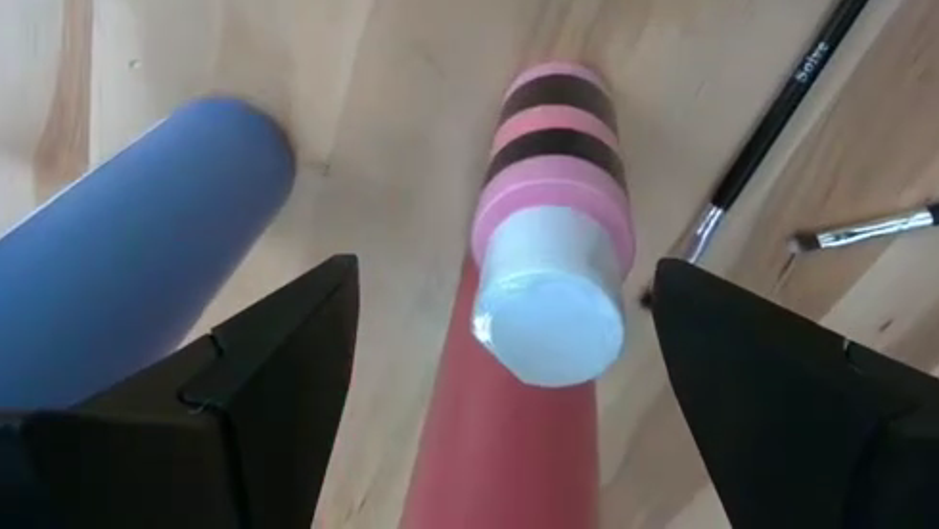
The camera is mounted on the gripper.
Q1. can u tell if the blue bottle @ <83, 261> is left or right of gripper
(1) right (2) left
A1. 2

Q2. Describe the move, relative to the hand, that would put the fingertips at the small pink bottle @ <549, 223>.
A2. right: 0.7 centimetres, then up: 1.1 centimetres, then forward: 0.7 centimetres

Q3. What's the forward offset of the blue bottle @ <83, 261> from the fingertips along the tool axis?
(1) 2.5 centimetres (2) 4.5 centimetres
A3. 1

